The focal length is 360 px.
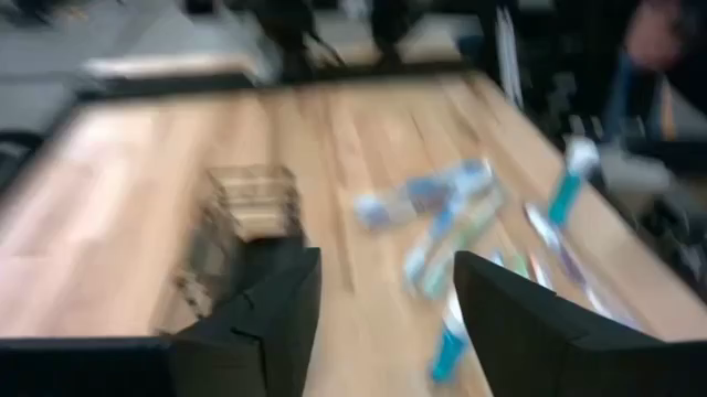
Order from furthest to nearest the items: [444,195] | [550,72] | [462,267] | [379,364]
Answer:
[550,72] > [444,195] > [379,364] > [462,267]

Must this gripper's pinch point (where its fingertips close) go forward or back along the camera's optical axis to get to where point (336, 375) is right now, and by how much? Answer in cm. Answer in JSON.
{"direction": "forward", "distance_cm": 19.9}

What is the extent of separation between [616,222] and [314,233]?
1.227ft

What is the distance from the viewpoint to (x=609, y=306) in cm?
35.3

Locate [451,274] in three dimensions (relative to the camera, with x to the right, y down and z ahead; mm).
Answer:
(102, 78, 387)

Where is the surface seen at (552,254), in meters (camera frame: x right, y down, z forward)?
(0.222, 0.059, 0.402)

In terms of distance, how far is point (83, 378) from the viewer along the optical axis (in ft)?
0.119

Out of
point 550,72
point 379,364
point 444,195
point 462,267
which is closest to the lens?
point 462,267

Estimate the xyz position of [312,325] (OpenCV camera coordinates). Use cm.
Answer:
(-1.2, 3.2, 9.3)

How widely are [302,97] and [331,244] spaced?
1.211 feet

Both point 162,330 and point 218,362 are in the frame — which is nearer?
point 218,362

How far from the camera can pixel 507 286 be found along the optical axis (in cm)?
7.9

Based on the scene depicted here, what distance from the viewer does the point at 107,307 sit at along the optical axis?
0.364m

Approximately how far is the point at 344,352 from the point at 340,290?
6.8cm

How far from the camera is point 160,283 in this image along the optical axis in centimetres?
38.7

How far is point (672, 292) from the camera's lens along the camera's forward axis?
0.363 metres

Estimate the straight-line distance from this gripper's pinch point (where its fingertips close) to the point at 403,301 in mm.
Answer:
269

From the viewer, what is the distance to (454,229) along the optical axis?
1.426 ft

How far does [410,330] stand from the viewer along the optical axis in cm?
33.8

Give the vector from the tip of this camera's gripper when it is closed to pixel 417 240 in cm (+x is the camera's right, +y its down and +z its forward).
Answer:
(6.1, 2.7, 31.5)

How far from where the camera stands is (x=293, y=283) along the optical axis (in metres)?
0.080

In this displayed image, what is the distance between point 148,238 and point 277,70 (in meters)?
0.387

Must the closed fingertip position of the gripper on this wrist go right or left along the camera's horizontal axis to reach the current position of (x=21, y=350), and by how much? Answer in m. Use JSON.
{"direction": "left", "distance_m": 0.043}

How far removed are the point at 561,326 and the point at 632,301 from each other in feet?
1.278

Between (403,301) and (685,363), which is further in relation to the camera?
(403,301)

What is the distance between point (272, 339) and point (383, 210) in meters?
0.399

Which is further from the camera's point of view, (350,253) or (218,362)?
(350,253)
